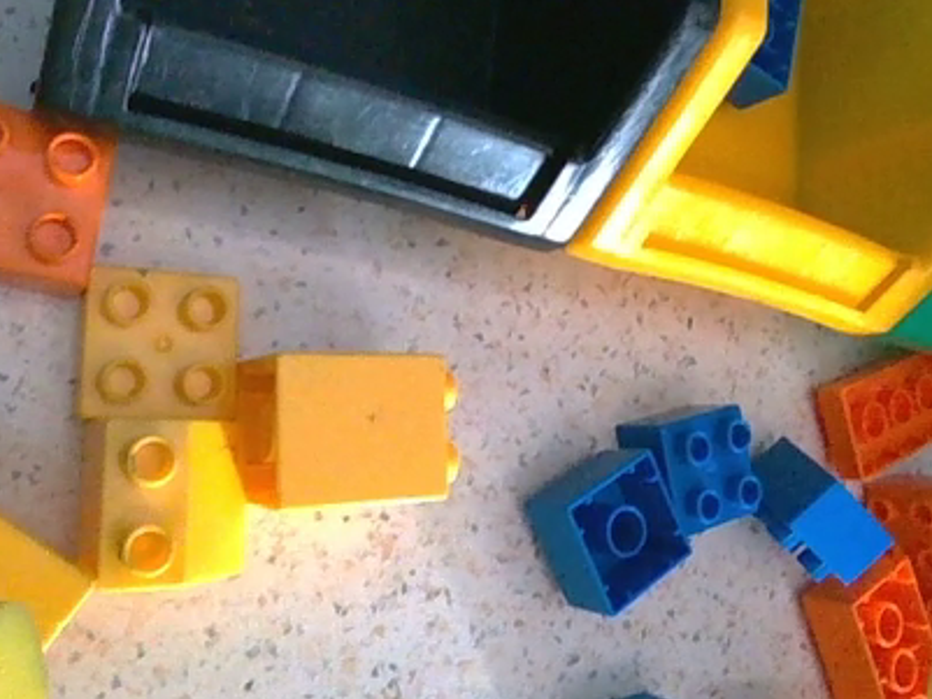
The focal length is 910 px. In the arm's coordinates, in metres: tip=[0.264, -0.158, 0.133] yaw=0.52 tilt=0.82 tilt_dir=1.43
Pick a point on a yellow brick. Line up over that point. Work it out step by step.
Yellow brick: pixel (163, 525)
Where the gripper would land: (210, 558)
Error right in the image: about -0.011 m
Error up in the image: about 0.007 m
Image right, in the arm's axes = (cos(yaw), sin(yaw)) = (cos(0.52), sin(0.52)) = (0.868, 0.497)
Image up, in the arm's axes = (-sin(yaw), cos(yaw)) = (-0.497, 0.868)
Move = error right * image right + error up * image up = -0.011 * (0.868, 0.497) + 0.007 * (-0.497, 0.868) = (-0.013, 0.001) m
Goal = tip + move = (0.264, -0.158) + (-0.013, 0.001) = (0.251, -0.157) m
Length of the move = sqrt((-0.013)^2 + 0.001^2) = 0.013 m
Lined up to begin with (within 0.02 m)? 0.013 < 0.02, so yes
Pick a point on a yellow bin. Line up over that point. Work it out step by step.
Yellow bin: pixel (830, 200)
Where the gripper would land: (210, 558)
Error right in the image: about 0.197 m
Error up in the image: about 0.102 m
Image right, in the arm's axes = (cos(yaw), sin(yaw)) = (cos(0.52), sin(0.52)) = (0.868, 0.497)
Image up, in the arm's axes = (-sin(yaw), cos(yaw)) = (-0.497, 0.868)
Move = error right * image right + error up * image up = 0.197 * (0.868, 0.497) + 0.102 * (-0.497, 0.868) = (0.120, 0.186) m
Goal = tip + move = (0.264, -0.158) + (0.120, 0.186) = (0.384, 0.028) m
Length of the move = sqrt(0.120^2 + 0.186^2) = 0.221 m
Lined up to begin with (within 0.02 m)? 0.221 >= 0.02, so no
